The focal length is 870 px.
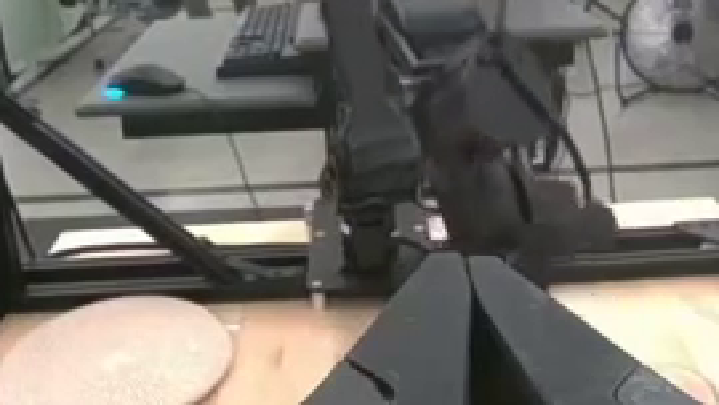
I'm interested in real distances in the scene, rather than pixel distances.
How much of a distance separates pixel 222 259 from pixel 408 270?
18.0 cm

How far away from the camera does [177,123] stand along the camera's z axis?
123.3 centimetres

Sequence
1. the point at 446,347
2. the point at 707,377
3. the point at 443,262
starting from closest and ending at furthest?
the point at 446,347
the point at 443,262
the point at 707,377

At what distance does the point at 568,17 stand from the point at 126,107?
2.183ft

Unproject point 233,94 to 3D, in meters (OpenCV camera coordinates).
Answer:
(-0.180, -0.156, 1.234)

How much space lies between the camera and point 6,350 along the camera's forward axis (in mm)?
776

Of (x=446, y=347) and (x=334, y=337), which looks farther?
(x=334, y=337)

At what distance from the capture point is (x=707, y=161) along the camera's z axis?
3.206m

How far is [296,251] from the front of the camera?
88.6 cm

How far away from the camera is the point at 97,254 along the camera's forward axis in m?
0.903

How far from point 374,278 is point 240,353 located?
0.153 m

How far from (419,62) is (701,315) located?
368mm

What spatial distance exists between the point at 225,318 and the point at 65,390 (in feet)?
0.506

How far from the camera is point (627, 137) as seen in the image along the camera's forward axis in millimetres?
3205

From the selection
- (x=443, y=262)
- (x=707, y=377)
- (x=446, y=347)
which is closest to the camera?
(x=446, y=347)

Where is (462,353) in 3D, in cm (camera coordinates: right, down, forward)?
(0.9, 1.3, 7.8)

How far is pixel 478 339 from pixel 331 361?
2.229ft

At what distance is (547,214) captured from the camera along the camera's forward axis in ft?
1.801

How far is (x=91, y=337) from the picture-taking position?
0.773m

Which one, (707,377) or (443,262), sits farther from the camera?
(707,377)

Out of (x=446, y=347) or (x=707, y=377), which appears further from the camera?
(x=707, y=377)

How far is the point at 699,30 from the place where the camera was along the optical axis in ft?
12.806

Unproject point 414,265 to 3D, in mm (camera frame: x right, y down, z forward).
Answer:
(54, 59, 844)
